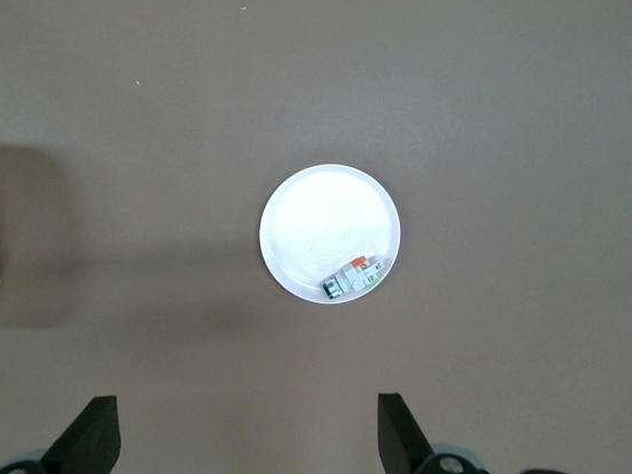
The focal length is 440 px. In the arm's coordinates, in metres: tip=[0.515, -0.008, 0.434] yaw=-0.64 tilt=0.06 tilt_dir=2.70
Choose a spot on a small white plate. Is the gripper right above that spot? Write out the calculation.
Small white plate: pixel (329, 217)
Where the gripper would land: (285, 245)
Offset right in the picture: about 0.057 m
Offset up in the picture: about 0.037 m
Picture right, in the arm's axes = (cos(yaw), sin(yaw)) = (cos(-0.64), sin(-0.64)) = (0.802, -0.597)
Picture up, in the arm's axes = (-sin(yaw), cos(yaw)) = (0.597, 0.802)
Move = offset right * picture right + offset up * picture up = 0.057 * (0.802, -0.597) + 0.037 * (0.597, 0.802) = (0.068, -0.004) m
Goal = tip + move = (0.515, -0.008) + (0.068, -0.004) = (0.583, -0.012) m
Distance to move = sqrt(0.068^2 + (-0.004)^2) = 0.068 m
Lined up (within 0.02 m)? 0.068 >= 0.02, so no
